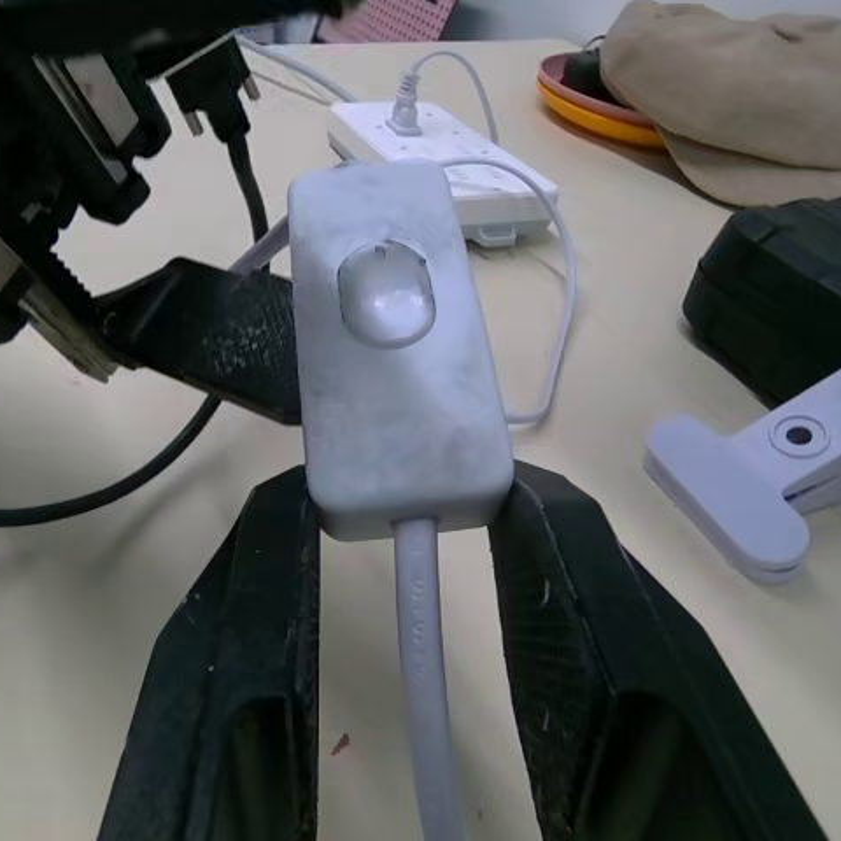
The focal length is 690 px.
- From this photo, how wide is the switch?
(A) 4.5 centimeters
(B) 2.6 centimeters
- B
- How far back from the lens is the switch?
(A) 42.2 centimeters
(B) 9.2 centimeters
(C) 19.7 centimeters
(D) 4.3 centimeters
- B
